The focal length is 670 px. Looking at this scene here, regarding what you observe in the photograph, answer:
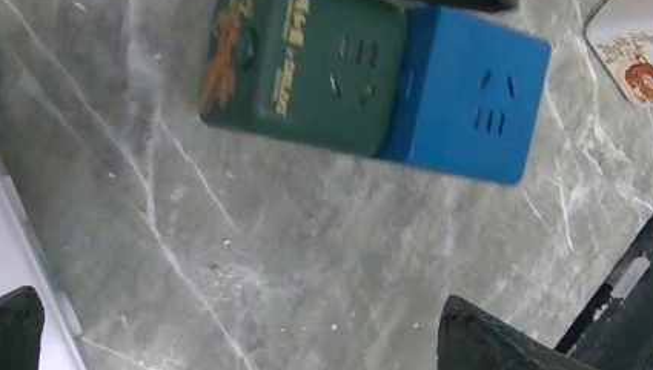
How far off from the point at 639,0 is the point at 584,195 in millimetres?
99

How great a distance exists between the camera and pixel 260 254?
0.974ft

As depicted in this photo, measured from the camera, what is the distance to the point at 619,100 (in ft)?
1.197

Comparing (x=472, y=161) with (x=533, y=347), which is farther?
(x=472, y=161)

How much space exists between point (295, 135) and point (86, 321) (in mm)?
123

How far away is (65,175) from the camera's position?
0.855 ft

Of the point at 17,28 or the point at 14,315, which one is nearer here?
the point at 14,315

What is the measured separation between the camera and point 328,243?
1.015ft

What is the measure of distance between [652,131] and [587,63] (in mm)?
59

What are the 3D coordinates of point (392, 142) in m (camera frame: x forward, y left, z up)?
(0.250, -0.024, 0.016)

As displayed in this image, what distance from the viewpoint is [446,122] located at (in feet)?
0.820

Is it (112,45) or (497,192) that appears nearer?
(112,45)

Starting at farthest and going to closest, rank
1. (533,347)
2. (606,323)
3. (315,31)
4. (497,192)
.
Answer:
(606,323)
(497,192)
(315,31)
(533,347)

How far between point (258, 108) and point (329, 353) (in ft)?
0.466

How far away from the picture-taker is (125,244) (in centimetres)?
27.3

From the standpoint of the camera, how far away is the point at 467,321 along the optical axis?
0.129 meters

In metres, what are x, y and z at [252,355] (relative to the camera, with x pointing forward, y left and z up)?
(0.301, 0.034, -0.079)

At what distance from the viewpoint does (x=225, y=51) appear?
0.835 ft

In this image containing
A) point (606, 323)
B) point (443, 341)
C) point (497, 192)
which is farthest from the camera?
point (606, 323)

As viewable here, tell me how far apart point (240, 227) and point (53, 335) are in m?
0.114

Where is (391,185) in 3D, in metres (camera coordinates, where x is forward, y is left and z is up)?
(0.318, -0.030, 0.000)

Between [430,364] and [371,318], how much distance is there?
0.147 ft

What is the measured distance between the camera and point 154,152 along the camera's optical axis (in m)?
0.274
